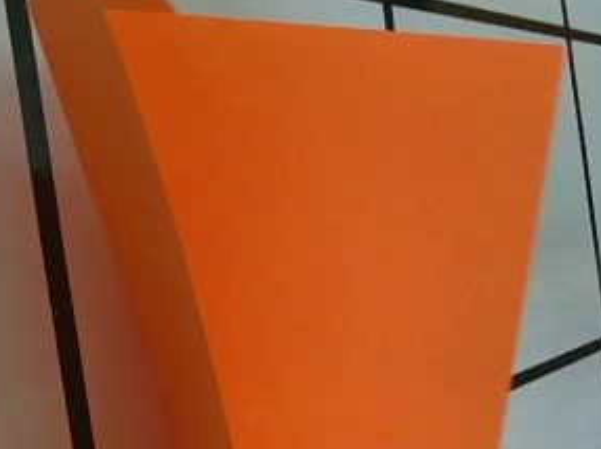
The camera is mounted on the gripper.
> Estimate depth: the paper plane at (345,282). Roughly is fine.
5 inches
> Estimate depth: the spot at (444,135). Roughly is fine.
5 inches
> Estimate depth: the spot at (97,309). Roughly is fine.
5 inches
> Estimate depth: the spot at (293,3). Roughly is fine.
7 inches
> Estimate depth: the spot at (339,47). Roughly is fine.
4 inches
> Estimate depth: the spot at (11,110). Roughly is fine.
5 inches
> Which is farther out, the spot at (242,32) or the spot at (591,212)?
the spot at (591,212)
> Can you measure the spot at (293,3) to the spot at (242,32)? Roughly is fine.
3 inches
